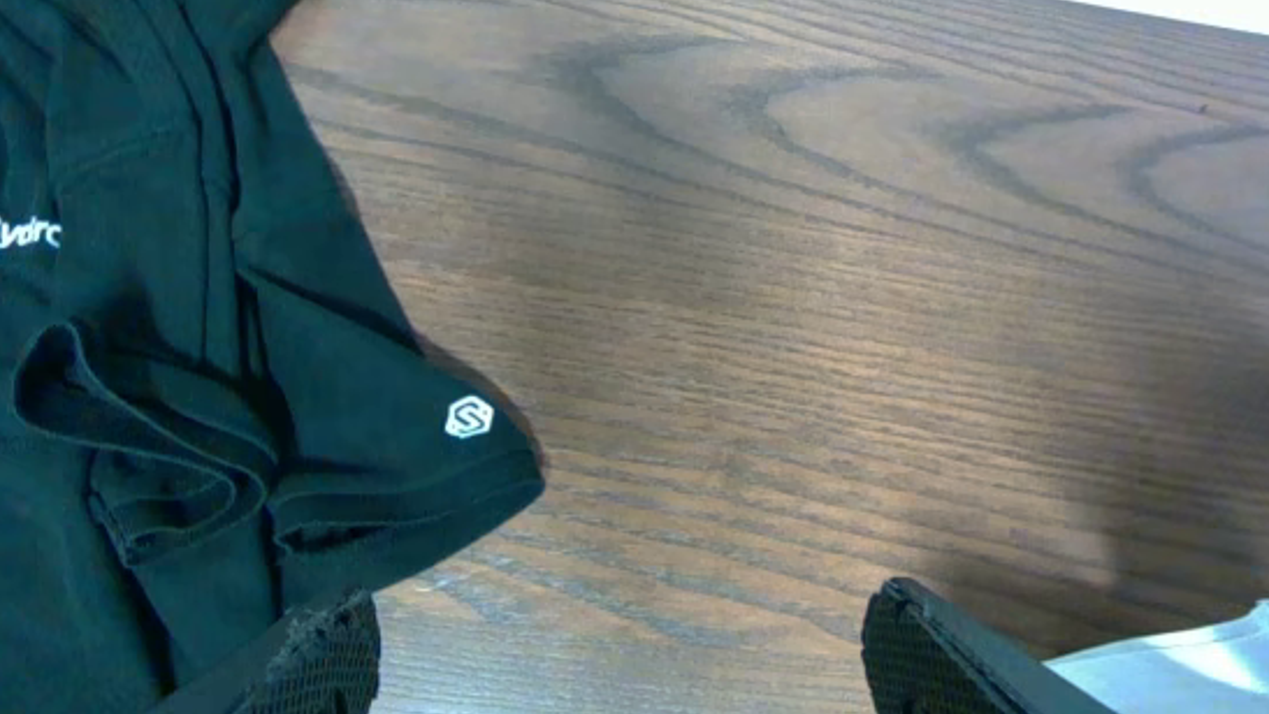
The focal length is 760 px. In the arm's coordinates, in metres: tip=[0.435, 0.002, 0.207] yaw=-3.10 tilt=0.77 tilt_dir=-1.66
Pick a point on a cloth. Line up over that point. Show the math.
Cloth: pixel (1235, 687)
Spot straight below the gripper: (553, 601)
Offset right in the image ≈ 0.253 m
Offset up in the image ≈ -0.029 m
Image right, in the arm's axes = (cos(yaw), sin(yaw)) = (cos(-3.10), sin(-3.10)) = (-0.999, -0.042)
Image up, in the arm's axes = (-sin(yaw), cos(yaw)) = (0.042, -0.999)
Move = offset right * image right + offset up * image up = 0.253 * (-0.999, -0.042) + (-0.029) * (0.042, -0.999) = (-0.254, 0.018) m
Target = tip + move = (0.435, 0.002) + (-0.254, 0.018) = (0.181, 0.020) m
Distance to move = sqrt((-0.254)^2 + 0.018^2) = 0.255 m
Lined up before moving (within 0.02 m)? 0.255 >= 0.02, so no
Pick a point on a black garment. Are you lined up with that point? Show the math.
Black garment: pixel (184, 448)
Spot straight below the gripper: (553, 601)
Offset right in the image ≈ -0.131 m
Offset up in the image ≈ 0.049 m
Image right, in the arm's axes = (cos(yaw), sin(yaw)) = (cos(-3.10), sin(-3.10)) = (-0.999, -0.042)
Image up, in the arm's axes = (-sin(yaw), cos(yaw)) = (0.042, -0.999)
Move = offset right * image right + offset up * image up = -0.131 * (-0.999, -0.042) + 0.049 * (0.042, -0.999) = (0.133, -0.043) m
Target = tip + move = (0.435, 0.002) + (0.133, -0.043) = (0.568, -0.041) m
Distance to move = sqrt(0.133^2 + (-0.043)^2) = 0.140 m
Lined up (within 0.02 m)? 0.140 >= 0.02, so no
